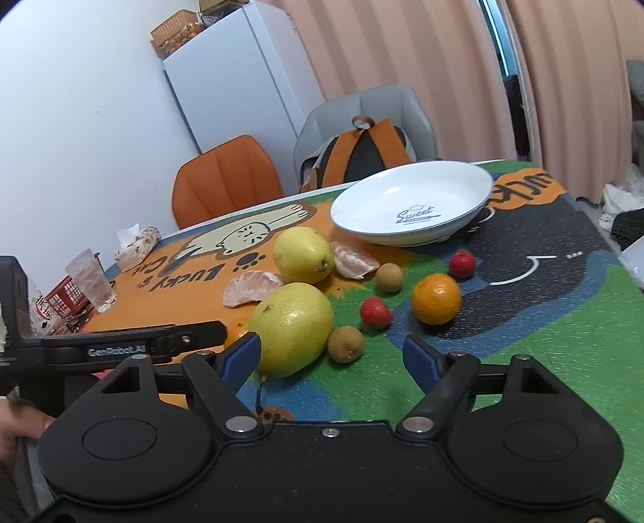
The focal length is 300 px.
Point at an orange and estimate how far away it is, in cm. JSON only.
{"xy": [436, 298], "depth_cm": 20.3}
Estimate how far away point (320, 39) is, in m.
1.241
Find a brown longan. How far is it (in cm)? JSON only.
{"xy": [345, 344], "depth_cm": 21.3}
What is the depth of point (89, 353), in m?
0.121
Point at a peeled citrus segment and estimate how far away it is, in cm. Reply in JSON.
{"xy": [354, 261], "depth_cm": 29.7}
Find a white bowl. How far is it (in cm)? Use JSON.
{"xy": [410, 209], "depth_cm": 38.1}
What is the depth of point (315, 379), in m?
0.219
